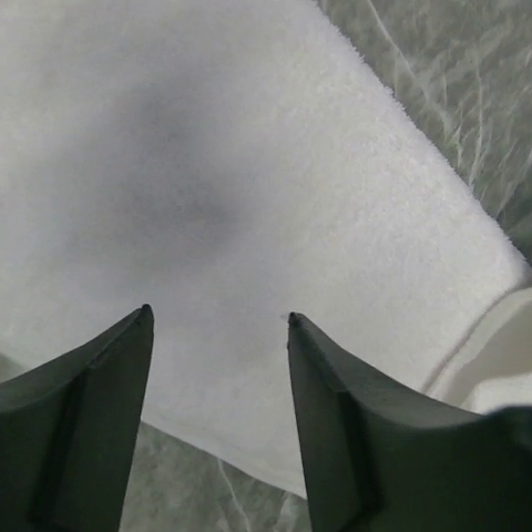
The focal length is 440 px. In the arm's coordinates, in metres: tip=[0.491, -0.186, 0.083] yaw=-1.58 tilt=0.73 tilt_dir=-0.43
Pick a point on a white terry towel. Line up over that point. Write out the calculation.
White terry towel: at (200, 160)
Going straight down, the gripper lands at: (179, 277)
Gap right in the picture ≈ 0.011 m
Gap up in the picture ≈ 0.054 m
Picture right, in the arm's axes = (cos(yaw), sin(yaw)) = (cos(-1.58), sin(-1.58)) = (-0.009, -1.000)
Picture up, in the arm's axes = (-sin(yaw), cos(yaw)) = (1.000, -0.009)
Move = gap right × picture right + gap up × picture up = 0.011 × (-0.009, -1.000) + 0.054 × (1.000, -0.009) = (0.054, -0.011) m
New position = tip + move = (0.491, -0.186) + (0.054, -0.011) = (0.545, -0.197) m
Length of the move = √(0.054² + (-0.011)²) = 0.055 m
Lined up before the move (within 0.02 m)? 0.055 ≥ 0.02, so no
